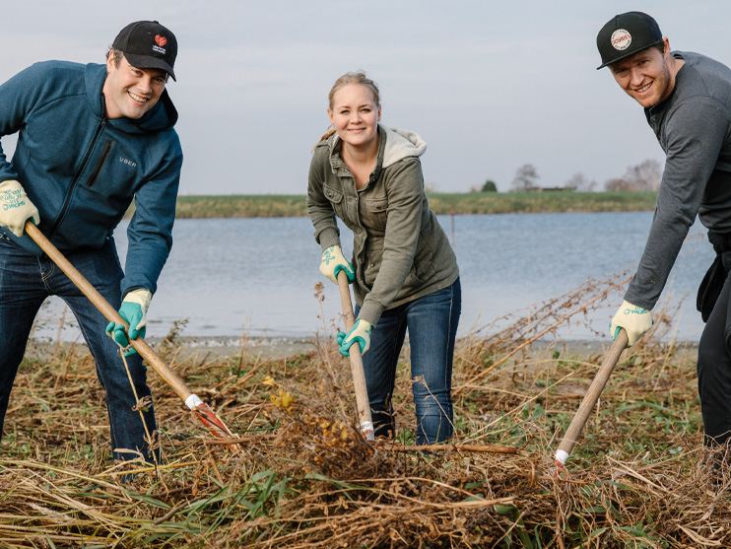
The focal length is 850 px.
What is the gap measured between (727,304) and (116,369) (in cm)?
227

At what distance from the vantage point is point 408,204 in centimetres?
310

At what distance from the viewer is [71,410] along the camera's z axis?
4.93 metres

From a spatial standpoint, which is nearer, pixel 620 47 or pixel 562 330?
pixel 620 47

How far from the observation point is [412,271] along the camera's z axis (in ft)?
10.6

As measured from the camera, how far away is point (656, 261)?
2.84m

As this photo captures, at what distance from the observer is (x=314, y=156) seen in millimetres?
3323

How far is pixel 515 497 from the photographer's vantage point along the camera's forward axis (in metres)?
2.12

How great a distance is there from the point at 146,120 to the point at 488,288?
28.0ft

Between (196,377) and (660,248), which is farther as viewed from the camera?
(196,377)

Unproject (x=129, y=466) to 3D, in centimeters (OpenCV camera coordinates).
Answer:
(-86, 70, 315)

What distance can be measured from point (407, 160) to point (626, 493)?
1.41 meters

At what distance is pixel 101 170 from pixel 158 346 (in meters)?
3.37

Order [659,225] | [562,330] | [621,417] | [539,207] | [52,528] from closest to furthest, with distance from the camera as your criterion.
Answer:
[52,528], [659,225], [621,417], [562,330], [539,207]

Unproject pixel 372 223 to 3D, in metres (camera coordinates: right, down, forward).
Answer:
(0.03, -0.20, 3.26)

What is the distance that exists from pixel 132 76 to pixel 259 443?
150 cm

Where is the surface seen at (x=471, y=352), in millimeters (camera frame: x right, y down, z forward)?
(717, 525, 5728)

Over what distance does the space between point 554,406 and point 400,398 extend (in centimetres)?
91

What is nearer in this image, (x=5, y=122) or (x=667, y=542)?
(x=667, y=542)

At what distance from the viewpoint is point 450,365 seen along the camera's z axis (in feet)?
10.5

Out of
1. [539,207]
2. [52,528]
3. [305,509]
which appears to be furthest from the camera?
[539,207]

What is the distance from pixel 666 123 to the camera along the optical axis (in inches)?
112

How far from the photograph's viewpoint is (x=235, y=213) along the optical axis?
31.0m
